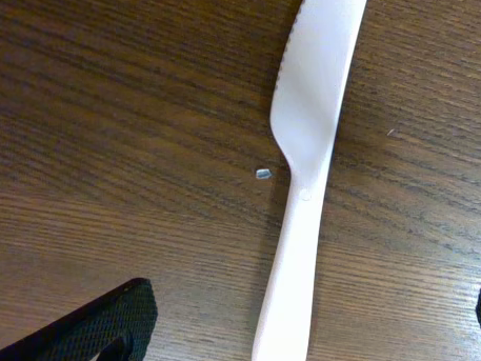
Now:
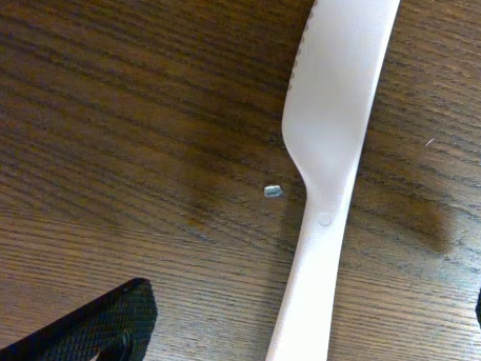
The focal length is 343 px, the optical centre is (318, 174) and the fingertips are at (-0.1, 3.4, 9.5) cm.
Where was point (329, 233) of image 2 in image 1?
[310, 209]
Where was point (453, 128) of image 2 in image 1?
[409, 120]
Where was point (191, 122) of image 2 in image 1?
[196, 117]
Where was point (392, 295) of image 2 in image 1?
[365, 263]
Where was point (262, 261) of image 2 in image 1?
[255, 235]
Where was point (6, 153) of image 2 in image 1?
[39, 142]
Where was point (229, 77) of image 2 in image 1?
[227, 79]
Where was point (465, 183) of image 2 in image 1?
[422, 166]
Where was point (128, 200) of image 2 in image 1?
[143, 183]
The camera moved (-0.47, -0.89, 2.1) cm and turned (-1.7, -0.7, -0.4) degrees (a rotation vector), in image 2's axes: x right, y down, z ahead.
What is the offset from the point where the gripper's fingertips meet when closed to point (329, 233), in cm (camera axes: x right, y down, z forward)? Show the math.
Same point in image 1: (310, 209)
Lens distortion: small
With the camera's turn undone = (310, 209) rotated by (1.7, 0.7, 0.4) degrees = (314, 199)
Parallax in y = 199 - 233 = -34 px
Pixels from centre = 199 - 174 = 25 px
Depth = (focal length * move down - pixels from centre * move ahead) / parallax = (343 * (-0.89) - 25 * 2.1) / (-34) = (-305.27 - 52.5) / (-34) = -357.77 / (-34) = 10.5 cm
Right of the camera = (x - centre x) * depth / focal length = (329 - 318) * 10.5 / 343 = 0.3 cm
Down from the camera = (y - centre y) * depth / focal length = (233 - 174) * 10.5 / 343 = 1.8 cm
Offset = (right, down, depth) - fingertips = (0.3, 1.8, 10.5) - (-0.1, 3.4, 9.5) = (0.4, -1.6, 1.0) cm
Between the fingers? no
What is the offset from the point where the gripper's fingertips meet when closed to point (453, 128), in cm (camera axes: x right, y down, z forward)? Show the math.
Same point in image 1: (409, 120)
Lens distortion: small
With the camera's turn undone = (409, 120) rotated by (1.7, 0.7, 0.4) degrees = (414, 110)
Parallax in x = 414 - 453 = -39 px
Pixels from centre = 414 - 318 = 96 px
Depth = (focal length * move right - pixels from centre * move ahead) / parallax = (343 * (-0.47) - 96 * 2.1) / (-39) = (-161.21 - 201.6) / (-39) = -362.81 / (-39) = 9.3 cm
Right of the camera = (x - centre x) * depth / focal length = (453 - 318) * 9.3 / 343 = 3.7 cm
Down from the camera = (y - centre y) * depth / focal length = (128 - 174) * 9.3 / 343 = -1.2 cm
Offset = (right, down, depth) - fingertips = (3.7, -1.2, 9.3) - (-0.1, 3.4, 9.5) = (3.8, -4.6, -0.2) cm
Between the fingers? no
